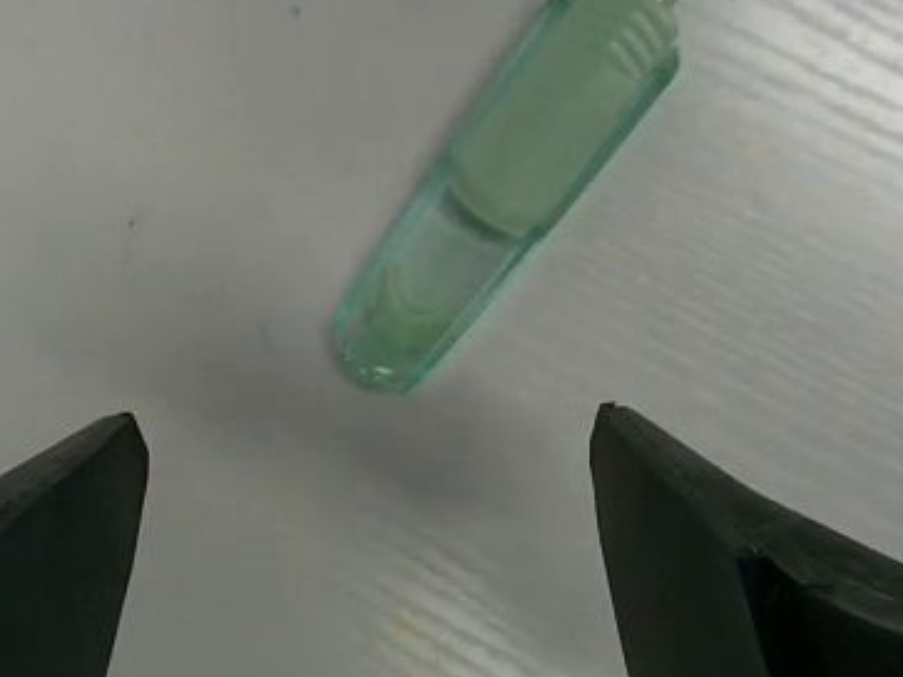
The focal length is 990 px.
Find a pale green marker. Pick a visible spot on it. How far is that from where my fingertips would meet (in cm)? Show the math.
Where the fingertips would meet: pixel (365, 436), depth ≈ 14.9 cm
Pale green marker: pixel (580, 78), depth ≈ 18.3 cm
Forward = object depth - fingertip depth = 18.3 - 14.9 = 3.4 cm
Right of the fingertips ≈ 3.9 cm
Down from the fingertips ≈ -6.2 cm
Total distance = √(forward² + right² + down²) = √(3.4² + 3.9² + (-6.2)²) = 8.1 cm
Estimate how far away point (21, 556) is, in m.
0.104
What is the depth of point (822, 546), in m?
0.092
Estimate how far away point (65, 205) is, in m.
0.200
